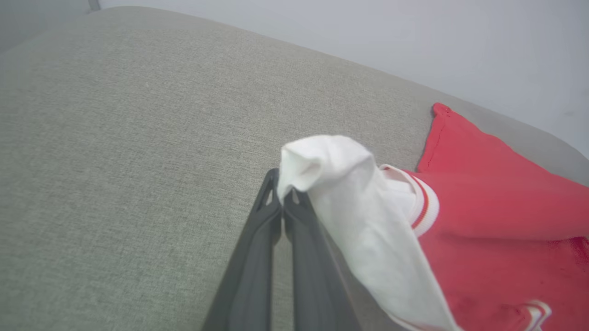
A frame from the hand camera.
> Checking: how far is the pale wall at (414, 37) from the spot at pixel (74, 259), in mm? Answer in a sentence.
The 3D distance between the pale wall at (414, 37) and the spot at pixel (74, 259) comes to 707 millimetres.
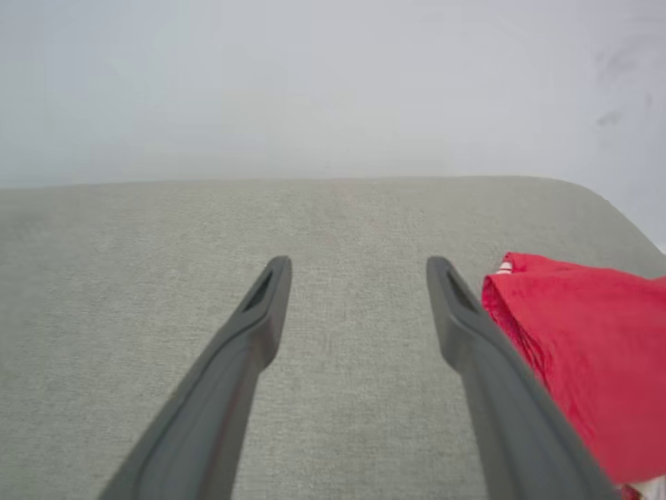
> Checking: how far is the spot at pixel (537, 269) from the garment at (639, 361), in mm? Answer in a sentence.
The 3D distance between the spot at pixel (537, 269) and the garment at (639, 361) comes to 95 millimetres.
